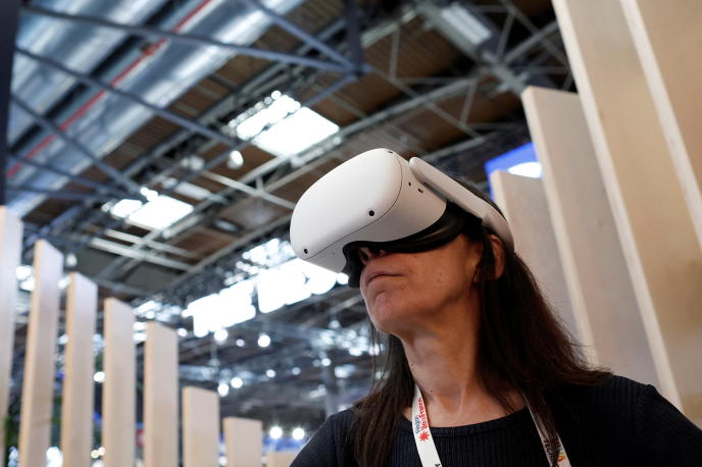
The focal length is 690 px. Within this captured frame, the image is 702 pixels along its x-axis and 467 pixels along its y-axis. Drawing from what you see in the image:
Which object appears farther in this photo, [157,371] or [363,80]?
[363,80]

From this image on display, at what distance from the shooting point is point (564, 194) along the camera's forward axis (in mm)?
1631

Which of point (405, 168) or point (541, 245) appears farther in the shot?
point (541, 245)

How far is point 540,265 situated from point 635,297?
23cm

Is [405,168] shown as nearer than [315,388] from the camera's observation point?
Yes

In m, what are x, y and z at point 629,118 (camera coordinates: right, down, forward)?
(0.62, -0.25, 1.58)

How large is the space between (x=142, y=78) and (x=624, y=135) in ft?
14.6

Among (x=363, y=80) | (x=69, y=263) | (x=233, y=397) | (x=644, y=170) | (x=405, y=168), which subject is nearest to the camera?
(x=405, y=168)

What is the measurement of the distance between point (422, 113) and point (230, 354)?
8.05 metres

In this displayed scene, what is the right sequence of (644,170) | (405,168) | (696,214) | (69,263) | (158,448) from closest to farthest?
(405,168) < (696,214) < (644,170) < (158,448) < (69,263)

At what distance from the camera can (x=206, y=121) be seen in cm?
676

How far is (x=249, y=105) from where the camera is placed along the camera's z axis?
658cm

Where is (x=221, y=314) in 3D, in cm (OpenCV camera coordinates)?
(-183, 115, 968)

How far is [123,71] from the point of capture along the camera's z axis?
542 cm

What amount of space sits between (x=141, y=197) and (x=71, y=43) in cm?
262

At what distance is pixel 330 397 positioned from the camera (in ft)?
44.0

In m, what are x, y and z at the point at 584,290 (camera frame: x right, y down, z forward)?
(0.50, 0.12, 1.52)

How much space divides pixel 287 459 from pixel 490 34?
15.4 feet

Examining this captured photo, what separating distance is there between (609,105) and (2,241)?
2533 millimetres

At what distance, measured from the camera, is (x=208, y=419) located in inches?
85.5

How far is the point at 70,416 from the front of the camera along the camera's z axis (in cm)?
250

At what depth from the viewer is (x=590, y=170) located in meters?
1.76

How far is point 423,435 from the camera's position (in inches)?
36.1
